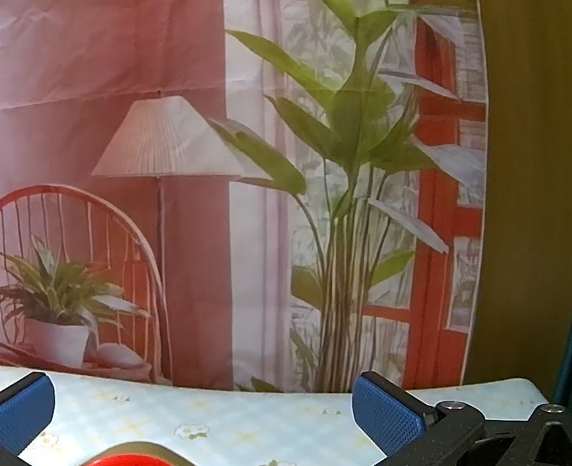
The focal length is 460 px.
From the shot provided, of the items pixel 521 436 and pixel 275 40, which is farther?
pixel 275 40

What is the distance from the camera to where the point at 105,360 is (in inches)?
30.01

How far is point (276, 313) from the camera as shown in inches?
28.57

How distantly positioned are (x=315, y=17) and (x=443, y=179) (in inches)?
11.82

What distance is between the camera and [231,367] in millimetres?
753

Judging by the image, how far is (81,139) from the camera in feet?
2.252

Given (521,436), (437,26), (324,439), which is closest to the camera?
(521,436)

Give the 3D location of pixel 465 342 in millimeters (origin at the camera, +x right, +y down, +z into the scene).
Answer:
(301, 172, 701)

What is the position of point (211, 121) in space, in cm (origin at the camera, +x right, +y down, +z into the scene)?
(-10.8, -16.7, 66.8)

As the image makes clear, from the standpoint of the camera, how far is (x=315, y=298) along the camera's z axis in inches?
28.05

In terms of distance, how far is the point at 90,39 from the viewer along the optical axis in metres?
0.651

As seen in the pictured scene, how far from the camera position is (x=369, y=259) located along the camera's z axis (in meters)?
0.690

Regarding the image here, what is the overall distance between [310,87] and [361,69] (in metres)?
0.080

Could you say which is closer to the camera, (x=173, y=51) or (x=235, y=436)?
(x=235, y=436)

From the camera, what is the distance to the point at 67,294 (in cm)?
74.3

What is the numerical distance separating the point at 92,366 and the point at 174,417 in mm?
267

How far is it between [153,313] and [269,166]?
0.311m

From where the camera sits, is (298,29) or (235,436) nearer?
(235,436)

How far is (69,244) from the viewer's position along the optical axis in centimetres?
72.5

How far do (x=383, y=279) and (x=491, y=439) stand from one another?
624 mm

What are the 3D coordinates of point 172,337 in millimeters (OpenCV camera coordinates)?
(-192, 177, 751)

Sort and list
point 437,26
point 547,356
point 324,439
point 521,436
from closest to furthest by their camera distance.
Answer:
point 521,436, point 324,439, point 437,26, point 547,356

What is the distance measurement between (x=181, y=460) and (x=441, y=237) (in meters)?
0.482
